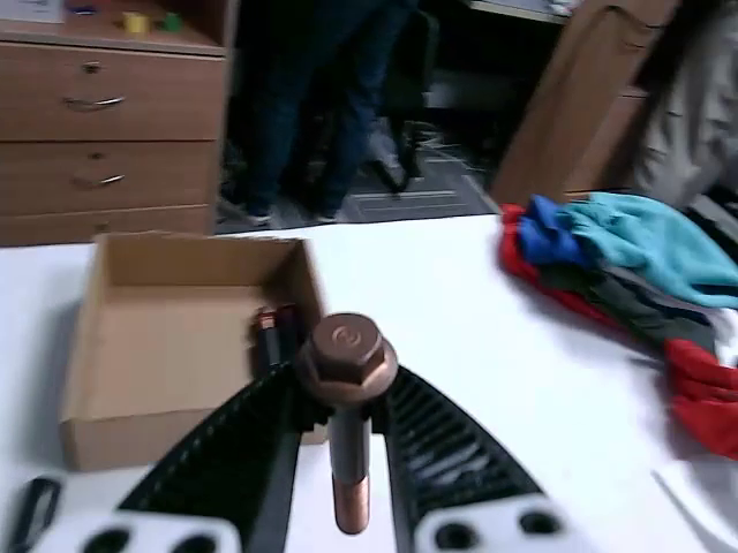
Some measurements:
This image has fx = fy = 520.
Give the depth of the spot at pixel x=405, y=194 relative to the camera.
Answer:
211.0 centimetres.
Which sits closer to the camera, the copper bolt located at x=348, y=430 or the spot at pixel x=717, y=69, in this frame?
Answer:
The copper bolt located at x=348, y=430.
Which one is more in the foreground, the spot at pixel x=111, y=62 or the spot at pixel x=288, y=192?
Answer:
The spot at pixel x=111, y=62.
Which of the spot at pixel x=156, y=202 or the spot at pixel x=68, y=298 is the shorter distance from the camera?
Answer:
The spot at pixel x=68, y=298.
